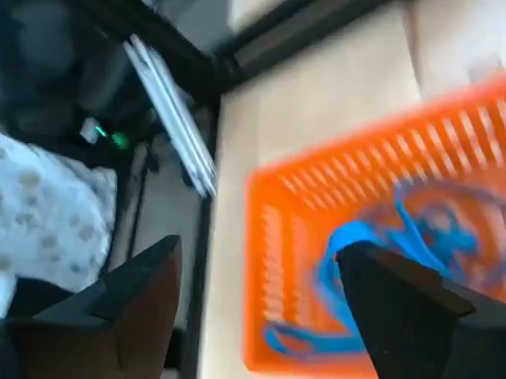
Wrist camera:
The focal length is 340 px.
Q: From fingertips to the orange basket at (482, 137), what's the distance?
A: 127 millimeters
